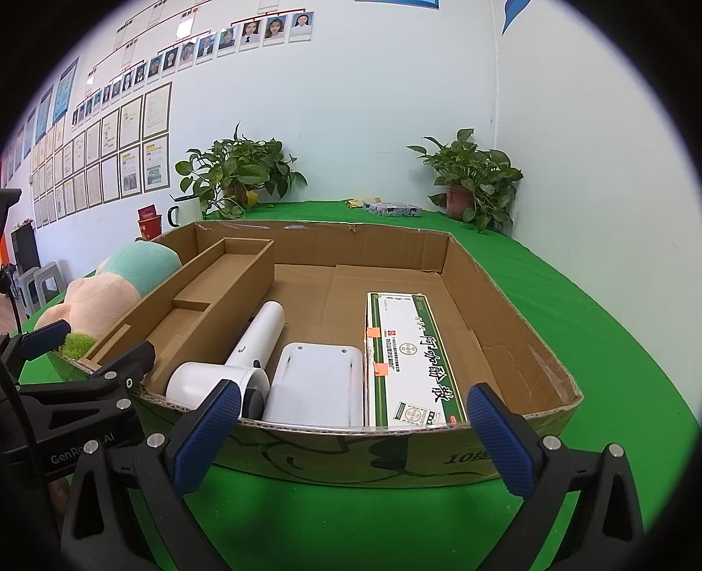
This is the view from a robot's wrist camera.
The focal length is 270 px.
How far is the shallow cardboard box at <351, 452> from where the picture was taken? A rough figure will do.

About 11 centimeters.

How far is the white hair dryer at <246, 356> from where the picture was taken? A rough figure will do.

About 19 centimeters.

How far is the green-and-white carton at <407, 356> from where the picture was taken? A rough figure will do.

About 19 centimeters.

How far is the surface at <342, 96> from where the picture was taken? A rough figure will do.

About 99 centimeters.

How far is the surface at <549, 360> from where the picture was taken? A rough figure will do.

About 14 centimeters.

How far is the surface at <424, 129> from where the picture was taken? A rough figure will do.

About 106 centimeters.

